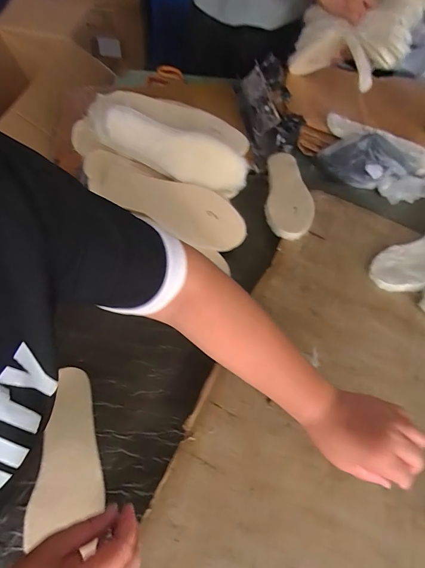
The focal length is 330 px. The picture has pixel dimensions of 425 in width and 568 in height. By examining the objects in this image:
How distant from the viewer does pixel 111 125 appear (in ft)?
2.019

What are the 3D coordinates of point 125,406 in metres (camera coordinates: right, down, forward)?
(-0.136, 0.191, 0.518)

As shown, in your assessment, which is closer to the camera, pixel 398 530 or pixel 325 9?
pixel 398 530

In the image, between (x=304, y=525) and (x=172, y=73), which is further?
(x=172, y=73)

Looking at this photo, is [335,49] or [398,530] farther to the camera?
[335,49]

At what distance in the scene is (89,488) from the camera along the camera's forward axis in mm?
459

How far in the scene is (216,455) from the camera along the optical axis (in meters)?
0.415

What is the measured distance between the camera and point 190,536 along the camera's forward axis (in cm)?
36.1

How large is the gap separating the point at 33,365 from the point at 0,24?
1266mm

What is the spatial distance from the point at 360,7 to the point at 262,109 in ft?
0.985

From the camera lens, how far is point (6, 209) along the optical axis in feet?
0.700

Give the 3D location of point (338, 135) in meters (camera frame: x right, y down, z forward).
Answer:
(0.311, -0.367, 0.824)

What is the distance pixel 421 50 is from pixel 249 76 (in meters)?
0.761

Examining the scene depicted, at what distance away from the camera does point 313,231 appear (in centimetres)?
68.8

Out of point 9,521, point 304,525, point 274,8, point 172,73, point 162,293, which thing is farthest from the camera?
point 172,73

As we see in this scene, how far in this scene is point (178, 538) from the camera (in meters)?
0.358

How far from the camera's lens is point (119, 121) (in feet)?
1.995

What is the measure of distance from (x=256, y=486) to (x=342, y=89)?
1052 mm

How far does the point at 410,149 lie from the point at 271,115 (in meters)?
0.350

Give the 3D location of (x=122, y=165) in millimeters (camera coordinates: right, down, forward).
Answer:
(-179, -234, 661)

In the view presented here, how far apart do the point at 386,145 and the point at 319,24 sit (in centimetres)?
39.8

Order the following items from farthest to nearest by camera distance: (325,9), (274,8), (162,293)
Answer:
1. (274,8)
2. (325,9)
3. (162,293)

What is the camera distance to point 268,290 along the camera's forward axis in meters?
0.579
